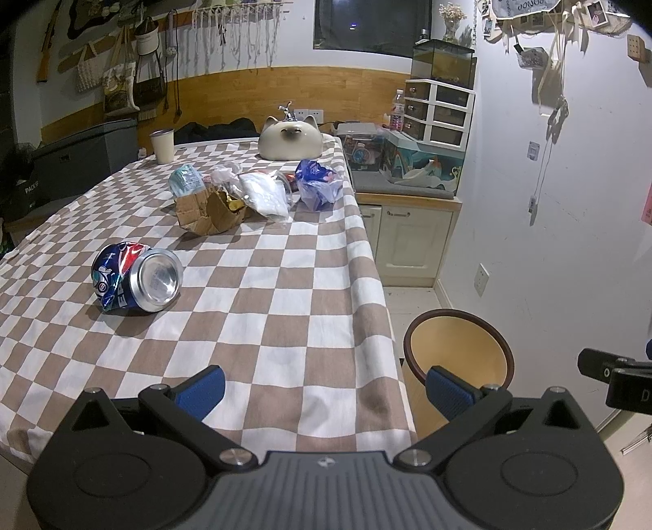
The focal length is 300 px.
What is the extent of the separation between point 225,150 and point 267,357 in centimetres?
83.2

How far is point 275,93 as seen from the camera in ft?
4.71

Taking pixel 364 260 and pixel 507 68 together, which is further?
pixel 507 68

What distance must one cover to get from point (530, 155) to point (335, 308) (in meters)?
0.89

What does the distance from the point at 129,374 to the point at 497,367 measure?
0.67 meters

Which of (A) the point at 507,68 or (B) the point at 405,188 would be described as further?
(B) the point at 405,188

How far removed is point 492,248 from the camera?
100.1 centimetres

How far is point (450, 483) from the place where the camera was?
4.8 centimetres

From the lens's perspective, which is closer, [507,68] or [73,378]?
[73,378]

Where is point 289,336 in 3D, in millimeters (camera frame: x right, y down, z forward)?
(-31, 33, 257)

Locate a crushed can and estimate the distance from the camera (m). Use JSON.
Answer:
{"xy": [137, 277], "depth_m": 0.244}

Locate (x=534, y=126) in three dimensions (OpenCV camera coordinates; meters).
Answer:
(0.644, -0.525, 0.659)

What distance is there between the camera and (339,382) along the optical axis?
0.22 metres

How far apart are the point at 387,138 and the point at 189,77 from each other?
1228 mm

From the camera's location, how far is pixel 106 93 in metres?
1.21

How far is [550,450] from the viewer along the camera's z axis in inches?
1.97

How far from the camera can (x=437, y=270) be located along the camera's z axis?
1504 mm

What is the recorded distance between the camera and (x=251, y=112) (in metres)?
1.49
